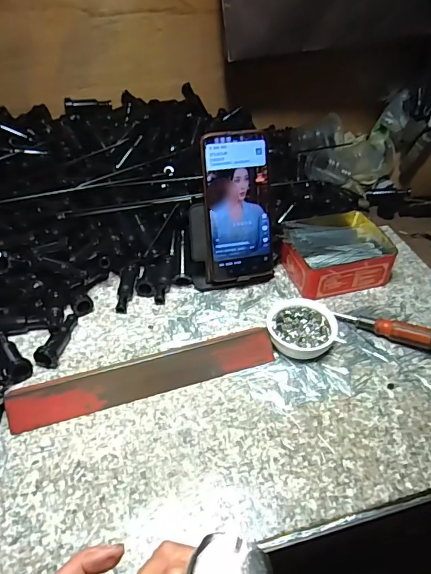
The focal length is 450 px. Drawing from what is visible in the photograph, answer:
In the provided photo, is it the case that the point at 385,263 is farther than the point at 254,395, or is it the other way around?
the point at 385,263

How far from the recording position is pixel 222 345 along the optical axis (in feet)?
1.53

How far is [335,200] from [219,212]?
0.27 metres

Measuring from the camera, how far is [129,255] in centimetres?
57.3

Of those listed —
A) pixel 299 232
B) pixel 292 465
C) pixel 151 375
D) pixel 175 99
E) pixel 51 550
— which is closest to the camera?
pixel 51 550

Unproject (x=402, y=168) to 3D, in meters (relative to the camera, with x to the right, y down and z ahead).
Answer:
(0.304, -0.192, 0.736)

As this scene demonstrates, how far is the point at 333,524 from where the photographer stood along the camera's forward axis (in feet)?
1.19

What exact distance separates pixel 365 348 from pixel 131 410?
0.26 meters

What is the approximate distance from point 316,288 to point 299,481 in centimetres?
23.0

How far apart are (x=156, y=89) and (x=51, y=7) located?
0.17 m

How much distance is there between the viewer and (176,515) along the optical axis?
36.3 cm

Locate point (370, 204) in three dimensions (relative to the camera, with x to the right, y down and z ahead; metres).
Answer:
(0.255, -0.136, 0.746)

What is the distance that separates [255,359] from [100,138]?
39.9cm

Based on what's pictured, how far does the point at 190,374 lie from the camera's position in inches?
17.90

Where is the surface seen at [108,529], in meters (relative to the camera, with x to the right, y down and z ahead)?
(-0.083, 0.189, 0.353)

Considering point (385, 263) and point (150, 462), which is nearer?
point (150, 462)

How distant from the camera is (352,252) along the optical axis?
57.5 cm

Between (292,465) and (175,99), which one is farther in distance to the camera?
(175,99)

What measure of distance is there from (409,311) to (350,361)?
115 mm

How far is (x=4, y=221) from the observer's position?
0.60 m

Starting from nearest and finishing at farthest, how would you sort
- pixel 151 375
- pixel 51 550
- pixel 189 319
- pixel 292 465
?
pixel 51 550
pixel 292 465
pixel 151 375
pixel 189 319

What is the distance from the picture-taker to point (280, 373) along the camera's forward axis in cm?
46.7

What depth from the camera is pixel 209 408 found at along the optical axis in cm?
43.6
